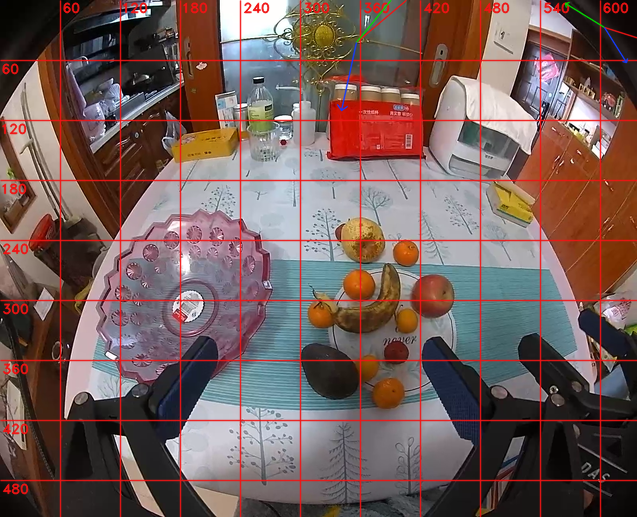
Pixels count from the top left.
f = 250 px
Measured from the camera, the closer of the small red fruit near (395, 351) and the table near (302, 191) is the small red fruit.
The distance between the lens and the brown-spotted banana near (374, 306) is 31.9 cm.
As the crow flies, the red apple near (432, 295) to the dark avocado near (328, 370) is 17.7 cm.
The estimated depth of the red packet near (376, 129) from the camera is 53.1 cm.
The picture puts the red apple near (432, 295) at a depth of 31.5 cm.
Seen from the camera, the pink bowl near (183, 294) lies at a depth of 34.3 cm.
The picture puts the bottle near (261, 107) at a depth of 54.2 cm.
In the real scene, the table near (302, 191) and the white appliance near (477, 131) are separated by 50.2 cm, point to point.
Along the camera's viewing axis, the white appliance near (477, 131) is 47.1 cm out.
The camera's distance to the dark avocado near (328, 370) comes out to 25.5 cm.
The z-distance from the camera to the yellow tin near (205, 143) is 55.0 cm.
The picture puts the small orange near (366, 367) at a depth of 28.0 cm.
